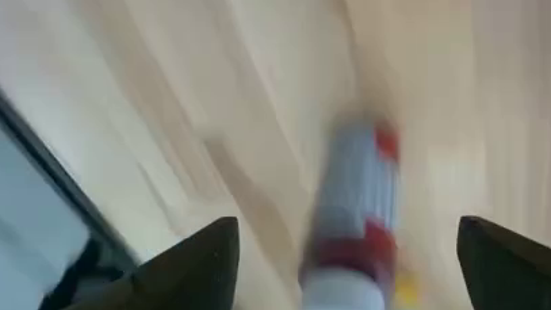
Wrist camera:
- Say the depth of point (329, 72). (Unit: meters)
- 0.184 meters
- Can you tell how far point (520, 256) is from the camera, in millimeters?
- 81 millimeters
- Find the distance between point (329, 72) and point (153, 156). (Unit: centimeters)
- 10.9 centimeters
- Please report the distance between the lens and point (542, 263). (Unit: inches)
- 3.0 inches
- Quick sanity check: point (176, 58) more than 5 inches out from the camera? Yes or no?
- Yes
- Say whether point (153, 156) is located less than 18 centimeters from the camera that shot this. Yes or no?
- No
